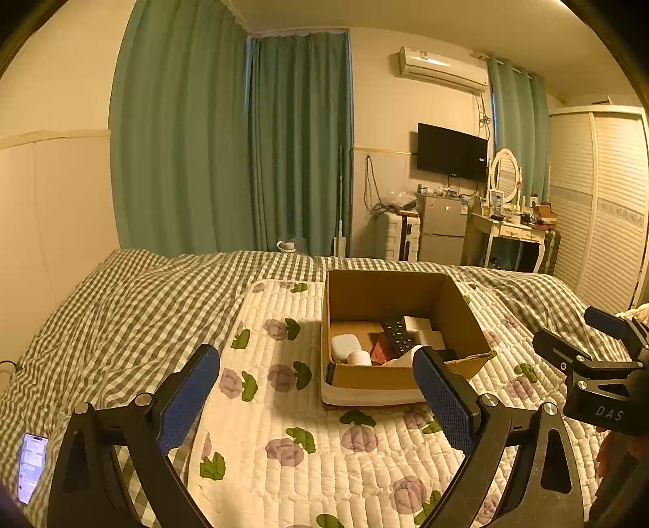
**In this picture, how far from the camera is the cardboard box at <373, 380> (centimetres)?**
around 25.4 cm

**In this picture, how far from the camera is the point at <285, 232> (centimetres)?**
around 230.5 cm

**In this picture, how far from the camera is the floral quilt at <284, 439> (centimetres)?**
around 24.8 cm

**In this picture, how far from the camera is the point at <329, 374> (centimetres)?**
around 25.6 cm

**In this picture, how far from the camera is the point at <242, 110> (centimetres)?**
around 172.9 cm

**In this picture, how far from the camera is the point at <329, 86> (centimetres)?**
around 174.8 cm

